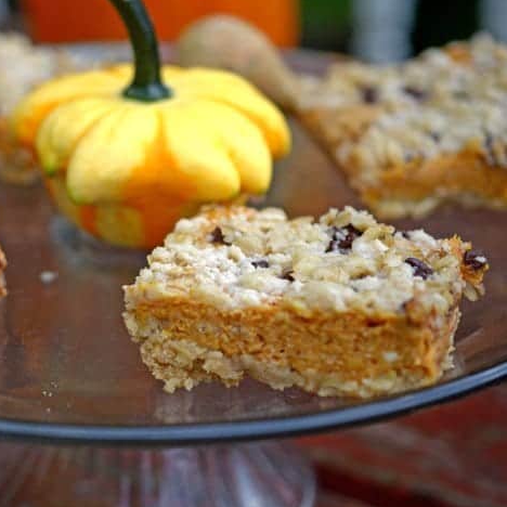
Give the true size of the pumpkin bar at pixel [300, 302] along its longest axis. 0.062 m
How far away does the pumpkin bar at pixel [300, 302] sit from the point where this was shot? 0.272 m
